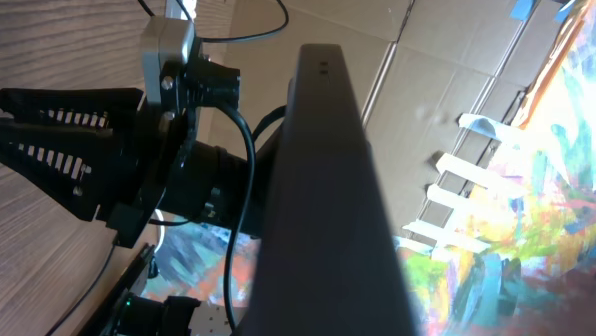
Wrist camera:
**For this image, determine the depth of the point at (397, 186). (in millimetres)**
1058 millimetres.

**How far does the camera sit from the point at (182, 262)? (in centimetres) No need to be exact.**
120 centimetres.

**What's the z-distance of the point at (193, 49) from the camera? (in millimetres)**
181 millimetres.

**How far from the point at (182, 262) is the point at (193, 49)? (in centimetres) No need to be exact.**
116 centimetres.

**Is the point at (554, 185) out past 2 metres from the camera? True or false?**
False.

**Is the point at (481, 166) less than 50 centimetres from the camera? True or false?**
False.

